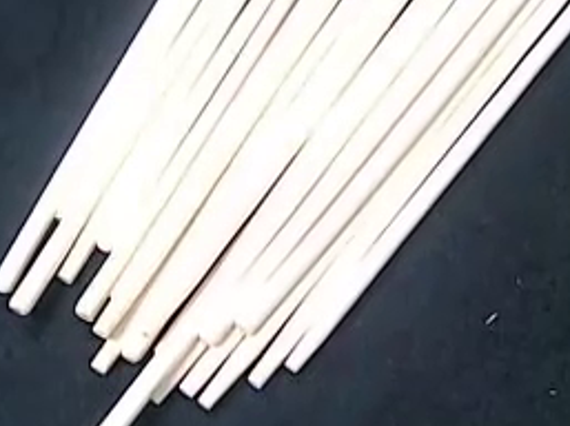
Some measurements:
how far away is the chopsticks at column 313, row 116 from the camera in this shot
In centimeters, please. Roughly is fine.
Answer: 29 cm.
What distance is point column 194, row 189 from the camera at? In centimeters, please. Roughly is fine.
Answer: 28 cm.
camera to point column 442, row 373 distance pls
In centimeters, please. Roughly is fine.
Answer: 26 cm.
What's the distance to point column 451, row 47 from the camera position? In centimeters, please. Roughly is fine.
Answer: 30 cm.
does the camera sit more than 60 cm from point column 278, row 369
Answer: No.
how far is the chopsticks at column 313, row 116 from point column 477, row 238 in real life
In centimeters, please. Roughly is fine.
Answer: 6 cm.
